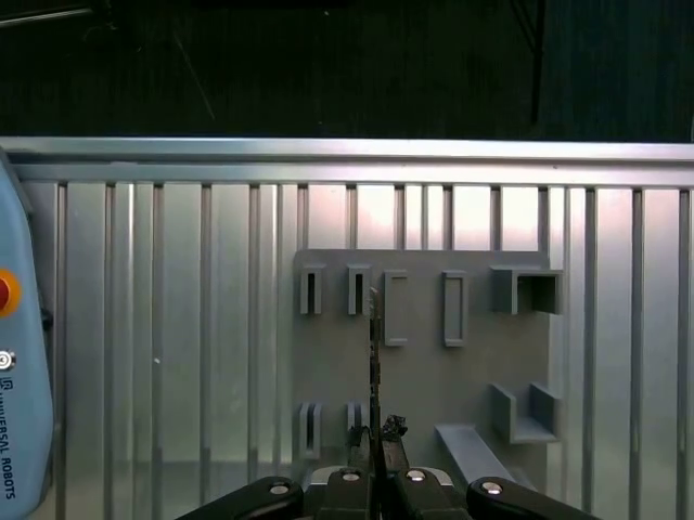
From the camera's viewpoint, the closer of the surface at x=575, y=378 and the surface at x=87, y=133 is the surface at x=575, y=378.
The range from the camera to the surface at x=270, y=56 is 1141 millimetres.
The surface at x=470, y=88 and the surface at x=274, y=468 differ in depth, and the closer of them is the surface at x=274, y=468.
In this image, the depth of the surface at x=114, y=114 is roughly 1140 millimetres.
The distance between the camera and the surface at x=217, y=86 comes out to 1139 millimetres.
Measured point to point, the surface at x=274, y=468 and the surface at x=470, y=88 are 1106 millimetres apart.
Between the surface at x=87, y=133 and the surface at x=114, y=114, the distance is 91 millimetres.
